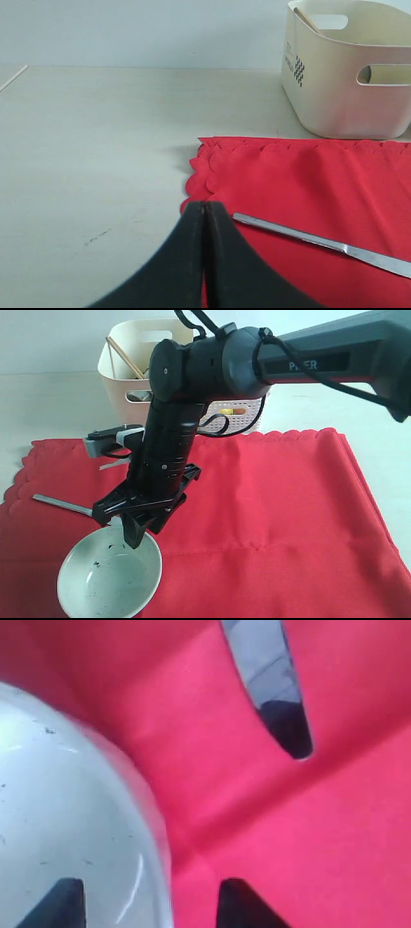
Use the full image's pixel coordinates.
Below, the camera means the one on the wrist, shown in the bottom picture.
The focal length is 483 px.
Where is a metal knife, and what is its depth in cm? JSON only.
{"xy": [258, 652], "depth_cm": 14.5}
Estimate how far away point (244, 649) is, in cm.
14.6
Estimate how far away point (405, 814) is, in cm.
13.9
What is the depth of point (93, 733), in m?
0.17
